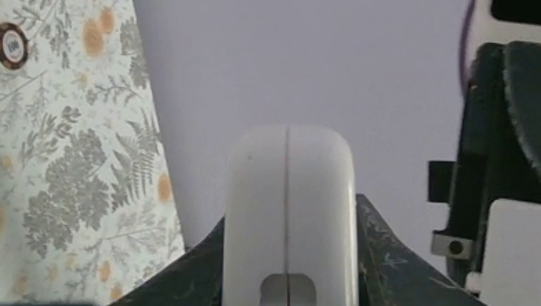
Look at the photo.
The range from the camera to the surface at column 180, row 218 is 880 millimetres.
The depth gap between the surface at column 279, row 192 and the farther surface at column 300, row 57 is 679 millimetres.
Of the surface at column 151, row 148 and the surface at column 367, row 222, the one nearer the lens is the surface at column 367, row 222.
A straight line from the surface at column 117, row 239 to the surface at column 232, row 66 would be 258 millimetres long.
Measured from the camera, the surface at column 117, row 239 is 687 millimetres away.
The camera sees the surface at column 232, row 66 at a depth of 775 millimetres.
